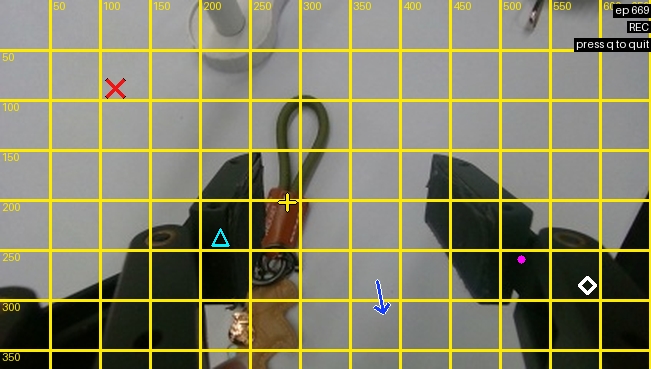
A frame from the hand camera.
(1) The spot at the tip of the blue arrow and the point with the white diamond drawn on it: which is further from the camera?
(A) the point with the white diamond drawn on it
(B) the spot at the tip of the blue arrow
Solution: (B)
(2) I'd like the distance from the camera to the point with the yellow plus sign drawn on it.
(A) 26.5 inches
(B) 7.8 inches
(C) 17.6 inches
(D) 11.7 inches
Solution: (B)
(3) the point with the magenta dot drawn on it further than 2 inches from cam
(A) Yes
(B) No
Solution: (A)
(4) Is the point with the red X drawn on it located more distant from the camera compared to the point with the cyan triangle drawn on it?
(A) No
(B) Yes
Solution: (B)
